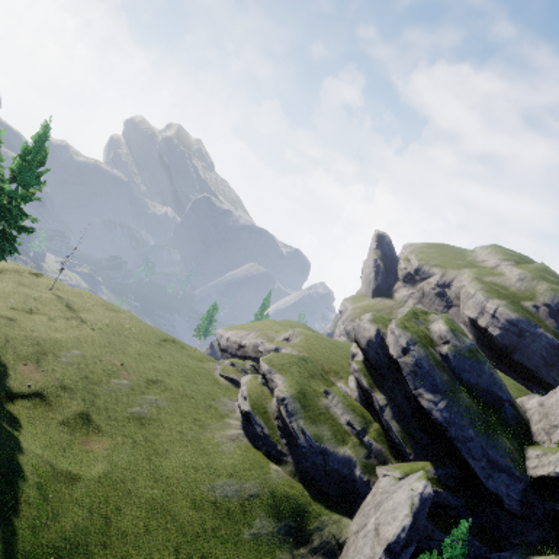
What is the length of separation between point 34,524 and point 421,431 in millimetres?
26189

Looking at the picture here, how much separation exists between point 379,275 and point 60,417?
5370 centimetres

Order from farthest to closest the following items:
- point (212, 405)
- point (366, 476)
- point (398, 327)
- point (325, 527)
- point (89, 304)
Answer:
point (89, 304), point (212, 405), point (398, 327), point (366, 476), point (325, 527)

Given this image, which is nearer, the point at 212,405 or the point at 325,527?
the point at 325,527

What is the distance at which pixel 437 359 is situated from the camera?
35.4m

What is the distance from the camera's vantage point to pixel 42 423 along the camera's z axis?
98.5 ft

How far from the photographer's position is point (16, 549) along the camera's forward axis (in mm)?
20784

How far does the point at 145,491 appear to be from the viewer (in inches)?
1129

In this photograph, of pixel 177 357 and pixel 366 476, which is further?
pixel 177 357

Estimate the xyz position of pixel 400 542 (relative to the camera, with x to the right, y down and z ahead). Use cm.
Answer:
(661, 1432, 2569)

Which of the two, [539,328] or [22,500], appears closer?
[22,500]

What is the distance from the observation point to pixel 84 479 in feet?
89.4

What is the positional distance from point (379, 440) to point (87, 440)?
20924 millimetres

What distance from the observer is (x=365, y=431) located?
36.3 metres

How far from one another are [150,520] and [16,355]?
15.8 meters

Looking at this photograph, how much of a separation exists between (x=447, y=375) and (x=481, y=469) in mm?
6646

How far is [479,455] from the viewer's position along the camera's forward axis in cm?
3093

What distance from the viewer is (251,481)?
32.2 metres

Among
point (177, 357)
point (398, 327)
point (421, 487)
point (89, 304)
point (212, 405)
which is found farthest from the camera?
point (89, 304)

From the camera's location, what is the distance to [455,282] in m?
65.2

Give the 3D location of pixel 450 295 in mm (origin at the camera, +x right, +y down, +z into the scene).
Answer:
(24026, 2243, 64542)

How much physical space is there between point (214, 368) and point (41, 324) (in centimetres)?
1790

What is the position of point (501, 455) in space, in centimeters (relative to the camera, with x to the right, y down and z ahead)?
(1472, 1161, 3081)
